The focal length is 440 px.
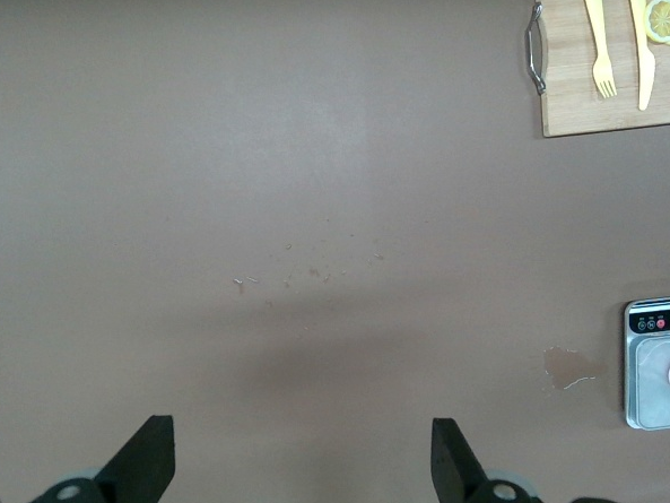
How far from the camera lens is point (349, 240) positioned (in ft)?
2.062

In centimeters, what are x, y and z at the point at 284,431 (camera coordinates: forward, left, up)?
(65.9, 7.8, -27.4)

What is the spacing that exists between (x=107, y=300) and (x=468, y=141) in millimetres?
560

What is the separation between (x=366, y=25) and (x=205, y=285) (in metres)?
0.422

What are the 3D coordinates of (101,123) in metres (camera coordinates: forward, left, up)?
(0.591, 0.316, 0.173)

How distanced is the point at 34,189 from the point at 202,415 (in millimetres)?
399

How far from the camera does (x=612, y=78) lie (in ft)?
2.005

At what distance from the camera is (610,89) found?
0.612 m

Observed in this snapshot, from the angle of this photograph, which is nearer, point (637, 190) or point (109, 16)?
point (109, 16)

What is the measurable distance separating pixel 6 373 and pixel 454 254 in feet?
2.219

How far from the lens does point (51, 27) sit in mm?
573

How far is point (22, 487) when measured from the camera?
64.7 centimetres

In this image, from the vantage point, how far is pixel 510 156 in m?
0.625

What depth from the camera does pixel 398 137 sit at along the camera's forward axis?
61.4 cm

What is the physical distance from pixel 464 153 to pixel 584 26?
0.232m

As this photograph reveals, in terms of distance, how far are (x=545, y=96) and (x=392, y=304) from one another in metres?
0.361

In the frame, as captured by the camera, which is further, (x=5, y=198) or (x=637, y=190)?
(x=637, y=190)

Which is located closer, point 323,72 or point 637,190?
point 323,72

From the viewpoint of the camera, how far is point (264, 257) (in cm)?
62.5

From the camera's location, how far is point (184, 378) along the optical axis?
25.23 inches

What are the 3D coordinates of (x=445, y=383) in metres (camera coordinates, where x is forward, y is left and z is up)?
(0.663, -0.169, -0.202)
